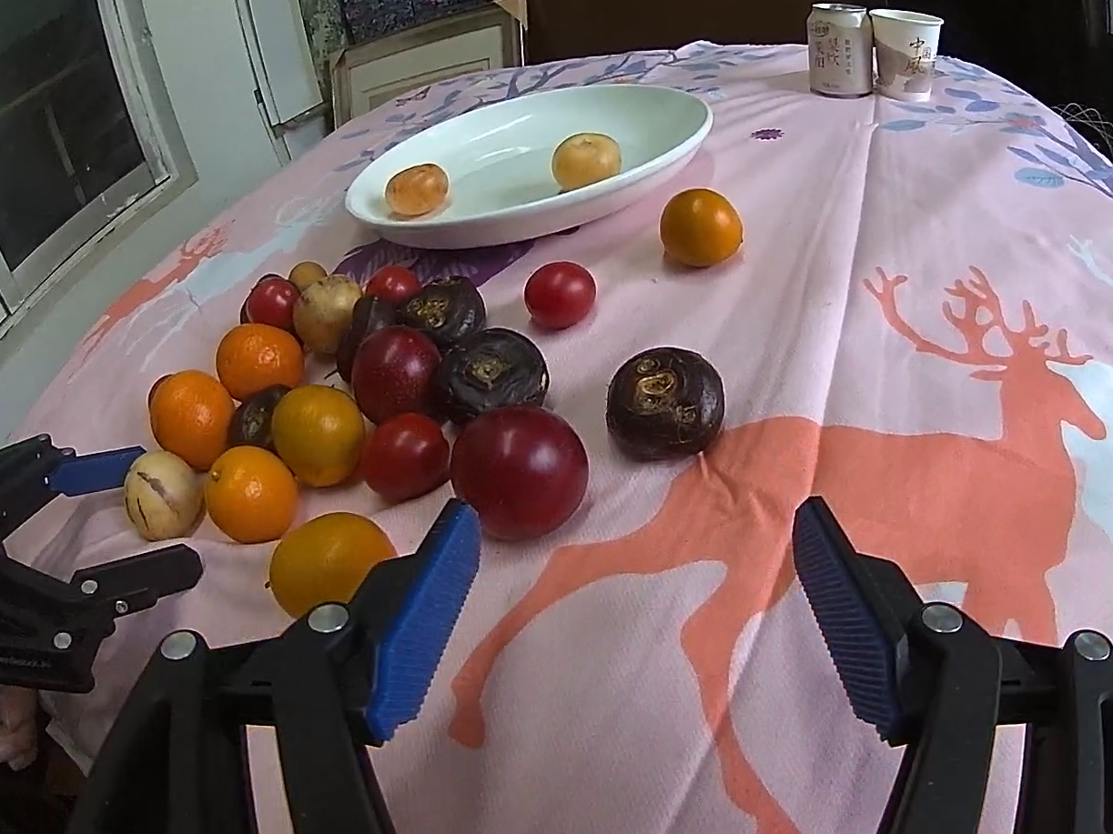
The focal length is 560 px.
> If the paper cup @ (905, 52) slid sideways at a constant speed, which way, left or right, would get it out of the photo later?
Left
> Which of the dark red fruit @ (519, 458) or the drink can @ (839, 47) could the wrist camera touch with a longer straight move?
The drink can
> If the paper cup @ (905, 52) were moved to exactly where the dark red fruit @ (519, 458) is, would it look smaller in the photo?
No
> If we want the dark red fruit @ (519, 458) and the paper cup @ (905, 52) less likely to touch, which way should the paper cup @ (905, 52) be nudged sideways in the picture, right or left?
Right
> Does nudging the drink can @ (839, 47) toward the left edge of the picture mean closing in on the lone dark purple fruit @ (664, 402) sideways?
Yes
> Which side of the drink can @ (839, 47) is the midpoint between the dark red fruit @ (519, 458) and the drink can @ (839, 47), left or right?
Left
